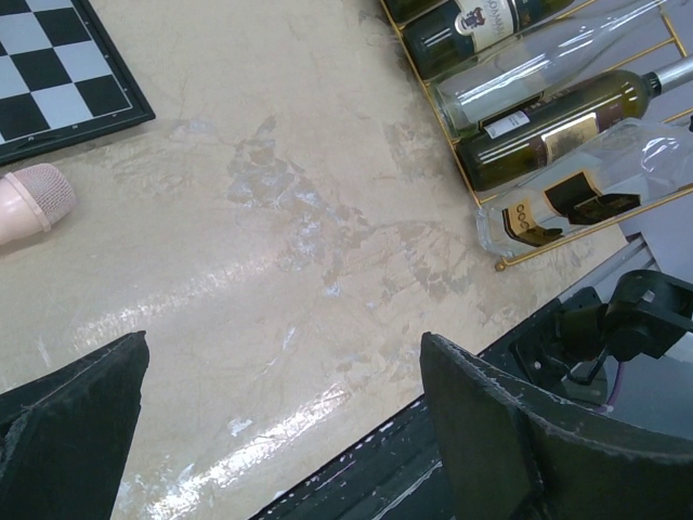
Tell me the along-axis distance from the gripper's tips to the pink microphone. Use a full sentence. Ignoring sideways offset, the pink microphone is ahead of the fingertips along the gripper's pointing direction by 17.3 cm.
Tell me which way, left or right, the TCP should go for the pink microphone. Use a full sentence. In the photo, the pink microphone is found to the left of the gripper.
